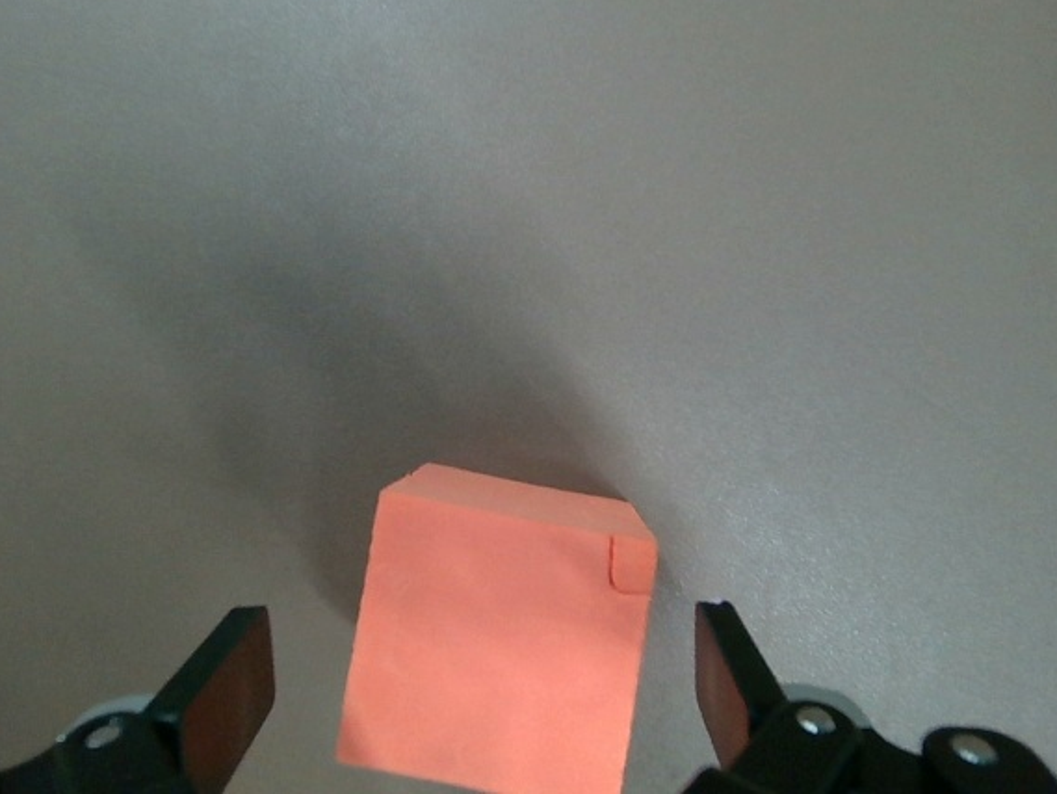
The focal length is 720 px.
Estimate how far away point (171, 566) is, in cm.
21.3
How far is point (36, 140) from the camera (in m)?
0.222
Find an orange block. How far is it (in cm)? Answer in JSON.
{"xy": [493, 681], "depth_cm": 15.3}
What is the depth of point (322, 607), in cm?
21.1
